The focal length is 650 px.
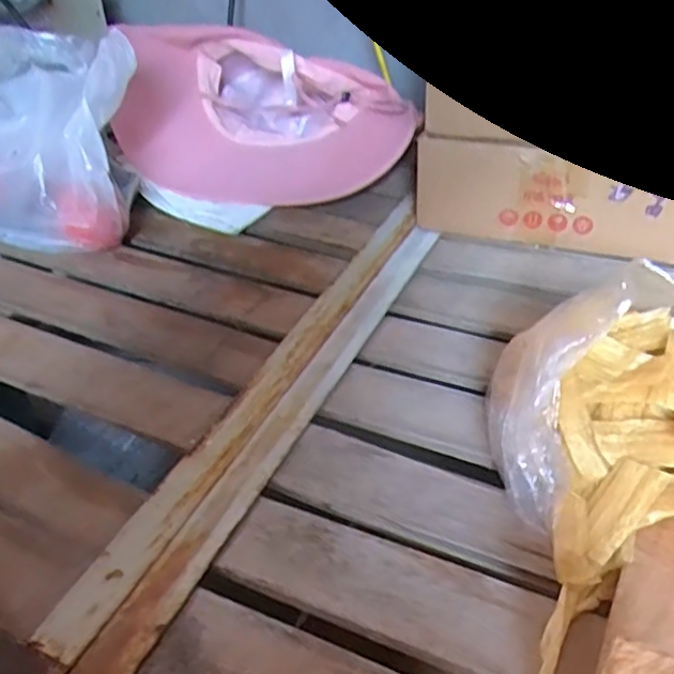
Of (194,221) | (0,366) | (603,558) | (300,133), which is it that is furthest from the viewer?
(300,133)

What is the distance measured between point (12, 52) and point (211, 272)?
0.354 meters

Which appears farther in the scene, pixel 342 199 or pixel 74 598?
pixel 342 199

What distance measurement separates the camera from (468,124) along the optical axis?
2.142 ft

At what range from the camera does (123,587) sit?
393 mm

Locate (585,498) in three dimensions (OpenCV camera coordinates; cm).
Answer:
(14.6, 9.4, 38.1)

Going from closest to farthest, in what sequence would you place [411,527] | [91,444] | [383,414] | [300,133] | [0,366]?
[411,527]
[383,414]
[0,366]
[300,133]
[91,444]

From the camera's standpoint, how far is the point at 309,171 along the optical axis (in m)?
0.820

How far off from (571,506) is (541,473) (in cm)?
2.5

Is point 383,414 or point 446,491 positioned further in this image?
point 383,414

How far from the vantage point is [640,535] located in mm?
365

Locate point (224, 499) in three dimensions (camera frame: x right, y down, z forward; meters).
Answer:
(-0.077, 0.111, 0.444)

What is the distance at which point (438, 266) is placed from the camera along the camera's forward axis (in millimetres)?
658

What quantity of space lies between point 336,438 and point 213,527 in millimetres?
113

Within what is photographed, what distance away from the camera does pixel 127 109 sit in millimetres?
862

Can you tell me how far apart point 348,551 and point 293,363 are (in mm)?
191

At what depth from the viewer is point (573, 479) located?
38.7 centimetres

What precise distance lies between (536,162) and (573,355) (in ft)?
1.120

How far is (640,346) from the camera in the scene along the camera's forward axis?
456mm

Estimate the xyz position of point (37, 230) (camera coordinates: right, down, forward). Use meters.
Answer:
(-0.321, -0.114, 0.700)

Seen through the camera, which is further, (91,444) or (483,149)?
(91,444)

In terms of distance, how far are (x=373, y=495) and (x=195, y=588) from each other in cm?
12.7

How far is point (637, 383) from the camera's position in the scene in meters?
0.425
